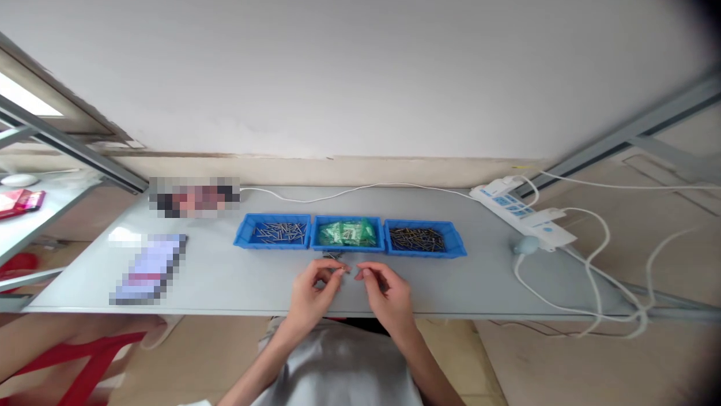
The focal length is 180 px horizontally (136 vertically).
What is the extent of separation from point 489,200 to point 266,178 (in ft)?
1.971

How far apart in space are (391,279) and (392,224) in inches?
6.16

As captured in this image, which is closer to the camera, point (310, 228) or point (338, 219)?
point (310, 228)

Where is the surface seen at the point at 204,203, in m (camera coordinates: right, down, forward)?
(-0.366, 0.003, 0.373)

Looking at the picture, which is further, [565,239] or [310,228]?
[565,239]

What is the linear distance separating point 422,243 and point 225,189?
49.2cm

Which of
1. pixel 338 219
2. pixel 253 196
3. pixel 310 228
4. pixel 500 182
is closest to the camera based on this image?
pixel 310 228

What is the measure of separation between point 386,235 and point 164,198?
479 millimetres

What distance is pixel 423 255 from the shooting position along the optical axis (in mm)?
391

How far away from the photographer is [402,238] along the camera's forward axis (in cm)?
41.9

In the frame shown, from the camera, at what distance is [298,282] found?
0.854ft

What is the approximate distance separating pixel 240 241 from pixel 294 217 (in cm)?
12.7

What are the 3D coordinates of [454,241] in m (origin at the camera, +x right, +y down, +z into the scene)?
(0.190, 0.107, 0.410)

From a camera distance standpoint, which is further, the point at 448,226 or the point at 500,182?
the point at 500,182

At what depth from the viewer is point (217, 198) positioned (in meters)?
0.391

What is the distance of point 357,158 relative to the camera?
1.448ft

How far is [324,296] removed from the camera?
271 millimetres

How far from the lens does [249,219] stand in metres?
0.375

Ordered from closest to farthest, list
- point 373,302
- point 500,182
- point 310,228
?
1. point 373,302
2. point 310,228
3. point 500,182

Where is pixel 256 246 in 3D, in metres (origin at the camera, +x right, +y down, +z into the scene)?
(-0.220, 0.121, 0.353)

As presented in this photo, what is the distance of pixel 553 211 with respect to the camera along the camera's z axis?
451 mm

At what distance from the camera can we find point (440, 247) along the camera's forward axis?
42.2cm

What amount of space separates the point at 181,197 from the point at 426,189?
0.626 m
